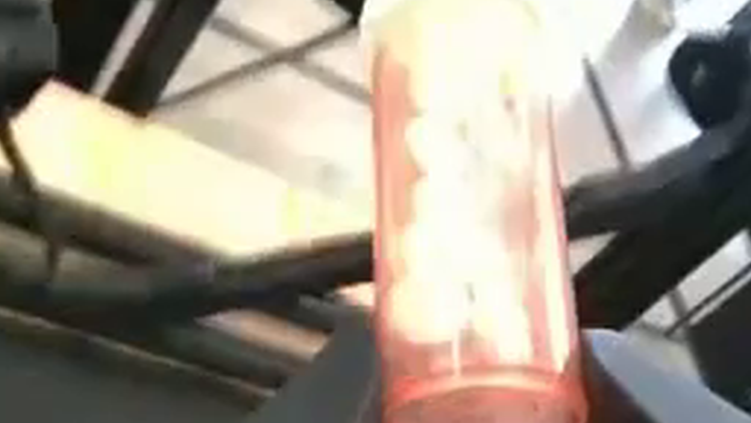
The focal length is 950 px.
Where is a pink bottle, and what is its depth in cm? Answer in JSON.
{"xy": [476, 315], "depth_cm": 10.2}
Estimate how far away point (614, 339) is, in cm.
9.7
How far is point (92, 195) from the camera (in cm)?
54.3
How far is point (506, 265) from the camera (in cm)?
10.6
